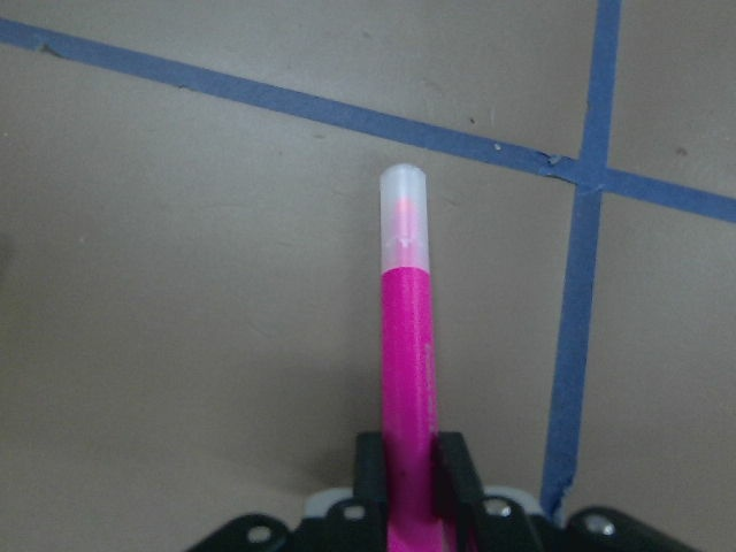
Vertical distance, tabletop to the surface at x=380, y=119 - 0 millimeters
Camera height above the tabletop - 167 millimeters
